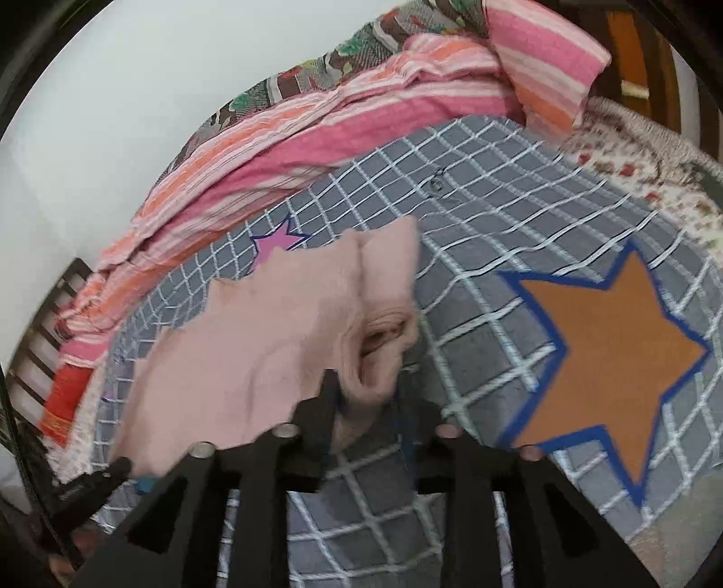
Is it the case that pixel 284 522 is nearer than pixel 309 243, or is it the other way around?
pixel 284 522

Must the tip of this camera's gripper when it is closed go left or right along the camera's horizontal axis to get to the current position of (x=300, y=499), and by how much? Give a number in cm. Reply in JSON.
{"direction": "left", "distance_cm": 4.6}

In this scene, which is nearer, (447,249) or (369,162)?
(447,249)

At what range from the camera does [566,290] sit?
149mm

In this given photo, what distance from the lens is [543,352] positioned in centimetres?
13.6

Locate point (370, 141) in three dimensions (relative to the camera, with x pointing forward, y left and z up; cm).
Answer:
(40.2, -0.5, 27.3)

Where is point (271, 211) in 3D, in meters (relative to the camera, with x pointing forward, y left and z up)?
(0.439, 0.164, 0.165)

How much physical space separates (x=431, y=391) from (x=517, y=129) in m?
0.377

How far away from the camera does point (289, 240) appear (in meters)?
0.397

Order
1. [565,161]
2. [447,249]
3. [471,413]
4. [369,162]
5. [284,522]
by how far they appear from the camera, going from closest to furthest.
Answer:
[284,522] < [471,413] < [447,249] < [565,161] < [369,162]

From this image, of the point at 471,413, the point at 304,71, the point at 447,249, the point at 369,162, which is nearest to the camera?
the point at 471,413

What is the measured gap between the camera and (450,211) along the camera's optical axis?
280 mm

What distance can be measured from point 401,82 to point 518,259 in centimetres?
37.8

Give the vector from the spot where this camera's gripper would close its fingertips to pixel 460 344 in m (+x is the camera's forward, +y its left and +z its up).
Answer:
(0.033, -0.056, 0.014)

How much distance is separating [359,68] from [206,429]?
64.4 centimetres

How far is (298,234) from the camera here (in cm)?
39.4

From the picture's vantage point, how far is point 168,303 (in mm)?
472

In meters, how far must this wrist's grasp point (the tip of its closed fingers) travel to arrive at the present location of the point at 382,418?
0.044

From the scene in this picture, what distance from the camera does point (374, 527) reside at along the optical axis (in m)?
0.128

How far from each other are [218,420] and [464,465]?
7.61 inches

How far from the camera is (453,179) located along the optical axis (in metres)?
0.317

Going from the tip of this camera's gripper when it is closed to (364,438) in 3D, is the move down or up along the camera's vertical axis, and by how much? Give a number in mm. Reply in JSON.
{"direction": "down", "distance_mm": 43}

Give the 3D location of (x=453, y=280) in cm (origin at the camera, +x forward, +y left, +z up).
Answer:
(19.6, -6.3, 2.0)

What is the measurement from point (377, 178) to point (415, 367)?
31.2 centimetres

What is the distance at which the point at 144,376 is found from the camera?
266 millimetres

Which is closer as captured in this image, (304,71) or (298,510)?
(298,510)

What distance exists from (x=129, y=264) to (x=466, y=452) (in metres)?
0.780
